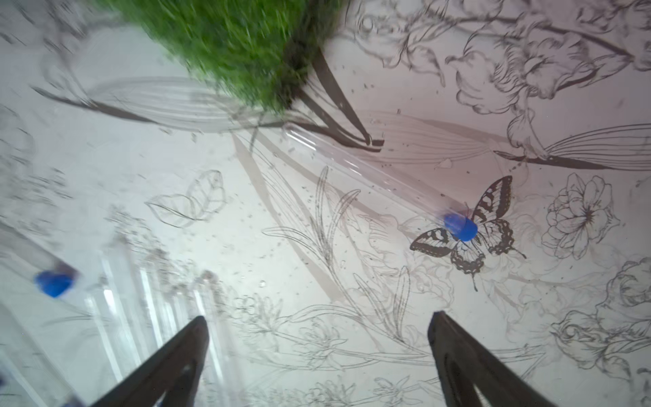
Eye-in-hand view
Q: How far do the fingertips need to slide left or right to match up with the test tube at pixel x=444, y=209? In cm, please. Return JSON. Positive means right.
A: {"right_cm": 9.8}
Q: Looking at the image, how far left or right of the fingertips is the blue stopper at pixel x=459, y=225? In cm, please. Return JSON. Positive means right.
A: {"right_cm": 10.3}
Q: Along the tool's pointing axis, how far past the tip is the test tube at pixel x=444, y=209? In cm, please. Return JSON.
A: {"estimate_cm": 9.8}
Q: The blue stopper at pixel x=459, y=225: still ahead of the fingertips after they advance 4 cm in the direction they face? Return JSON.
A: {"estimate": true}
